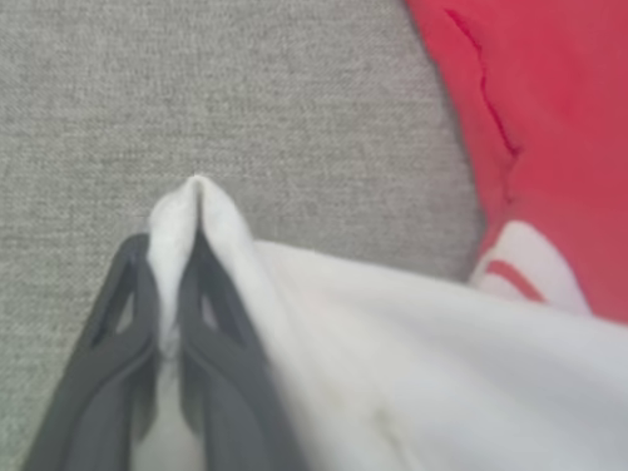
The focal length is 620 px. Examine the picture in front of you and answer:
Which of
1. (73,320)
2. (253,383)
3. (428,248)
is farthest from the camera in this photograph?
(428,248)

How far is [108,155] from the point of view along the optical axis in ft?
0.400

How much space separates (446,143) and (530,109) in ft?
0.066

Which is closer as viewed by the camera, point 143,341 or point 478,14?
point 143,341

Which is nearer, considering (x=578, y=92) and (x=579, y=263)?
(x=579, y=263)

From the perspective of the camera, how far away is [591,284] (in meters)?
0.120

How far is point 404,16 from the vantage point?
0.528 ft

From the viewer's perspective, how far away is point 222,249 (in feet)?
0.307

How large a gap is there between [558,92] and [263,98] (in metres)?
0.067

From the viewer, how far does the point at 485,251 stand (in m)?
0.121

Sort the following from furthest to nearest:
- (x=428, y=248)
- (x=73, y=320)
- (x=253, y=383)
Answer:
(x=428, y=248), (x=73, y=320), (x=253, y=383)

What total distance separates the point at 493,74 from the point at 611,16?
47mm

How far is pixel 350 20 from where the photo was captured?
15.7 cm

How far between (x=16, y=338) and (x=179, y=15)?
91 mm

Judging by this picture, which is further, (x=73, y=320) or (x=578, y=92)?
(x=578, y=92)

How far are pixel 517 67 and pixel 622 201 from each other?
0.039m

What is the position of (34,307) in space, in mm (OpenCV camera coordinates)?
(-49, 13, 102)

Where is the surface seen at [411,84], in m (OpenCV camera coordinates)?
(0.022, -0.035, 0.147)

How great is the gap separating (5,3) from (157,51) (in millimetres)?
44

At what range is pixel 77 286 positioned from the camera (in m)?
0.106

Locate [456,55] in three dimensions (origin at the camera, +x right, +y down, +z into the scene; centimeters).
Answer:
(3.3, -4.2, 15.0)

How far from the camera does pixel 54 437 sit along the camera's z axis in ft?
0.204

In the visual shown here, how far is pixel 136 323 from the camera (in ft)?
0.258
